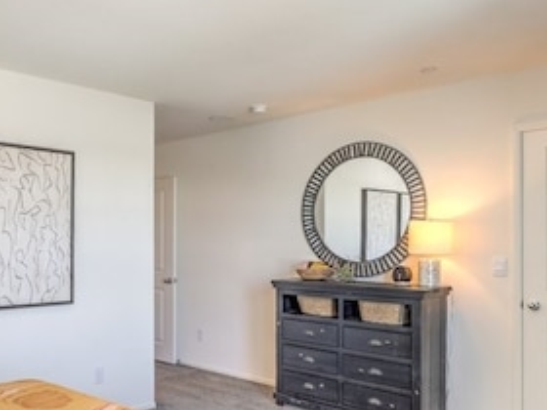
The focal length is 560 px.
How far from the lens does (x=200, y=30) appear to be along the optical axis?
2949 mm

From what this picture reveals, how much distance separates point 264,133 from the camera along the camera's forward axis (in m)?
5.28

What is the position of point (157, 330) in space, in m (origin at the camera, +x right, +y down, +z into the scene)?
(-1.31, 1.41, 6.01)

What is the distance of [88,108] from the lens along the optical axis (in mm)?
3861

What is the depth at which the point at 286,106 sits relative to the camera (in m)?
4.73

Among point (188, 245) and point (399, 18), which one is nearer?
point (399, 18)

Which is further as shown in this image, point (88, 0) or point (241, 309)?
point (241, 309)

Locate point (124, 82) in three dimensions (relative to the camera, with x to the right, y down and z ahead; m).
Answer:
(-1.03, -0.83, 3.77)

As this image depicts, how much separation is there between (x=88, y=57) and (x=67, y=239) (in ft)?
3.91

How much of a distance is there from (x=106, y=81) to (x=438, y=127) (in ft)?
7.77

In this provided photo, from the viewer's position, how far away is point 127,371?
397 cm

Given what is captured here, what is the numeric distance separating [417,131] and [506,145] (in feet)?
1.97

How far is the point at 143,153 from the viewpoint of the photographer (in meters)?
4.24

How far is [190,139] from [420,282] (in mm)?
2791

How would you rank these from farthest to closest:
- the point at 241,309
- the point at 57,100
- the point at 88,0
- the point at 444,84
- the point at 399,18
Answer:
the point at 241,309 > the point at 444,84 > the point at 57,100 > the point at 399,18 > the point at 88,0

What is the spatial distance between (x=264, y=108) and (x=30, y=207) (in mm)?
2118

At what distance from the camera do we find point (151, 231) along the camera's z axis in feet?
13.9

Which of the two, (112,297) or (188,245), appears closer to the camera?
(112,297)

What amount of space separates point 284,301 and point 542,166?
1.92 m

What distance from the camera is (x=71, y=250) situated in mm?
3610

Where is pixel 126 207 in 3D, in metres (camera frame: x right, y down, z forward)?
(-1.11, 0.02, 4.06)

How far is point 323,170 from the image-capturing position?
16.0ft

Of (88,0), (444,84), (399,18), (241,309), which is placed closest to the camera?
(88,0)
